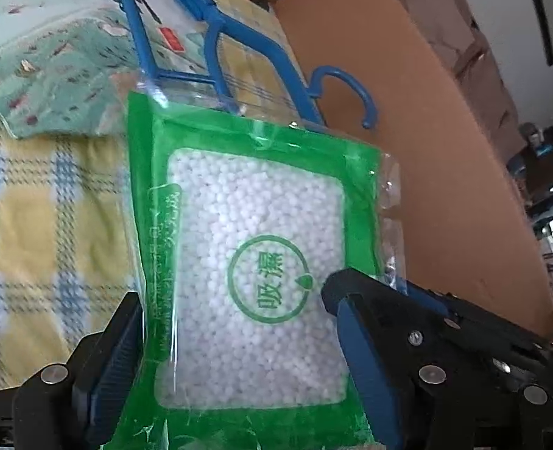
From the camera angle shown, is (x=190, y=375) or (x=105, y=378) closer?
(x=105, y=378)

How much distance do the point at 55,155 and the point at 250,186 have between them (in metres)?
0.076

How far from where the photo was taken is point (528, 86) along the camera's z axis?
1.964 metres

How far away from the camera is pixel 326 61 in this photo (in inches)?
12.39

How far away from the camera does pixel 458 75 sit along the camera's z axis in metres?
1.374

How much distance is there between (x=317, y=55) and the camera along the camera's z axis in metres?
0.320

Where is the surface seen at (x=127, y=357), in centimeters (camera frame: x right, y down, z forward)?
(-3.9, 3.6, 9.0)

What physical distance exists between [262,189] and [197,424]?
0.086 m

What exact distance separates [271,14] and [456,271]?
11.75 inches

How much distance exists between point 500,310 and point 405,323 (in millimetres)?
140

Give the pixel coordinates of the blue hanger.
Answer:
(187, 12)

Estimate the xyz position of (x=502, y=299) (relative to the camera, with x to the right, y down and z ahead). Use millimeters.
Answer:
(149, 50, 213)

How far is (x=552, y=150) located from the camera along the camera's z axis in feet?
8.229

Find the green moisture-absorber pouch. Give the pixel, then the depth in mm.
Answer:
(254, 281), 130 mm

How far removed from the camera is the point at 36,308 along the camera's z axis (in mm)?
101

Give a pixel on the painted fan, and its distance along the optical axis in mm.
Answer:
(35, 53), 123 mm

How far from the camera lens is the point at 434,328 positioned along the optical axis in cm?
12.2

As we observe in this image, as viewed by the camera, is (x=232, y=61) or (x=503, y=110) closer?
(x=232, y=61)

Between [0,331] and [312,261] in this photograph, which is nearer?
[0,331]

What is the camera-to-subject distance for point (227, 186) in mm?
135
